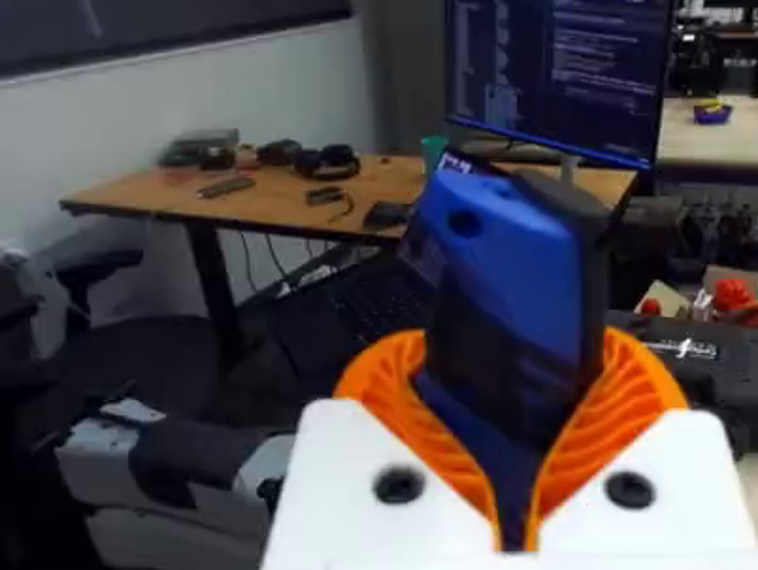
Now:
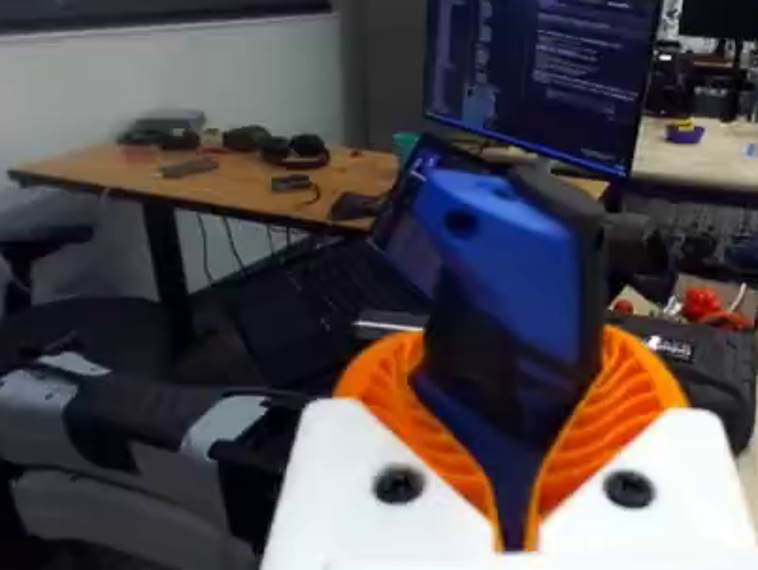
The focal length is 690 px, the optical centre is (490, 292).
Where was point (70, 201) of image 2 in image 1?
[119, 226]
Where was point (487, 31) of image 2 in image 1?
[504, 33]
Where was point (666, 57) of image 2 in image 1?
[689, 37]
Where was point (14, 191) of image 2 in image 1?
[66, 220]
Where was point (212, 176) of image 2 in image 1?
[249, 193]
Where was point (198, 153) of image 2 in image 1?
[235, 171]
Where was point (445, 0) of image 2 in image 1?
[461, 6]
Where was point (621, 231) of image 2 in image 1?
[653, 216]
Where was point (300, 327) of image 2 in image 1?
[340, 345]
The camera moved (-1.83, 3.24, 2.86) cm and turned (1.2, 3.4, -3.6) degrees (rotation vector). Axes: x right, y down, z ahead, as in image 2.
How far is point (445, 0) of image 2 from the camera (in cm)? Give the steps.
Same point in image 1: (461, 6)
Lens distortion: small
With the camera's turn undone = (461, 6) rotated by (-1.2, -3.4, 3.6) degrees = (438, 19)
Shift in y = 19 - 0 = 19 px
Pixels from centre = 19 - 292 = -273 px
Depth = (focal length * move down - pixels from centre * move ahead) / shift = (690 * 3.24 - (-273) * 2.86) / 19 = (2235.6 - (-780.78)) / 19 = 3016.38 / 19 = 158.8 cm
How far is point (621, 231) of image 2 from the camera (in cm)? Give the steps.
Same point in image 1: (653, 216)
Lens distortion: small
With the camera's turn undone = (653, 216) rotated by (-1.2, -3.4, 3.6) degrees = (614, 240)
Shift in y = 240 - 231 = 9 px, too small to triangulate
Depth ~ 278.9 cm
